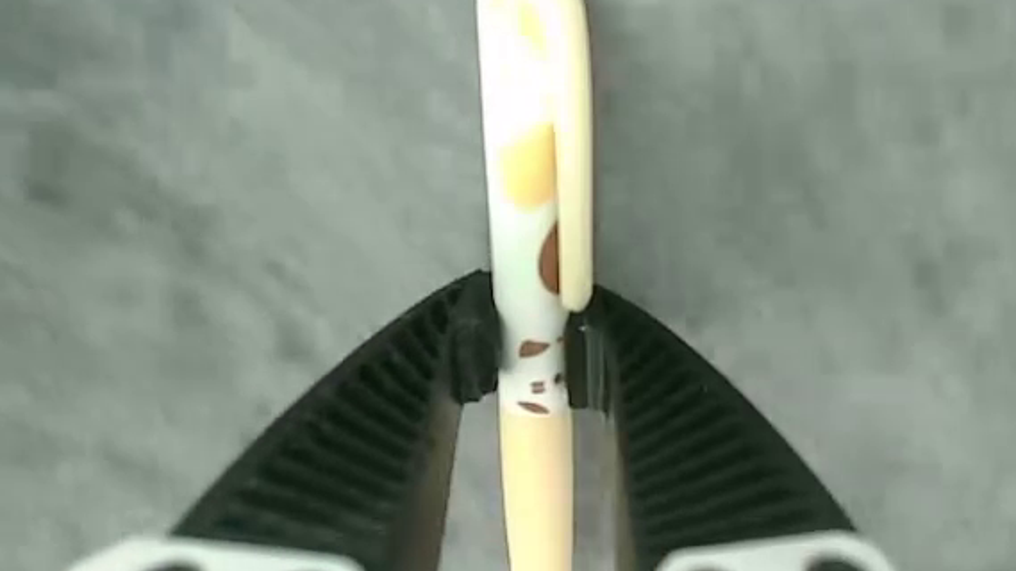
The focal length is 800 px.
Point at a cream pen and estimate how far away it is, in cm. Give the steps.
Pixel: (525, 106)
Opposite edges: (490, 216), (592, 211)
Apparent size = √((592 - 490)² + (216 - 211)²) = 102 px
Actual size ≈ 1.4 cm
Depth = focal length × actual size / apparent size = 800 × 1.4 / 102 = 11.0 cm
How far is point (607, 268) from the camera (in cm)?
12.2
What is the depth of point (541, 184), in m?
0.105
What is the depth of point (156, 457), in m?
0.144
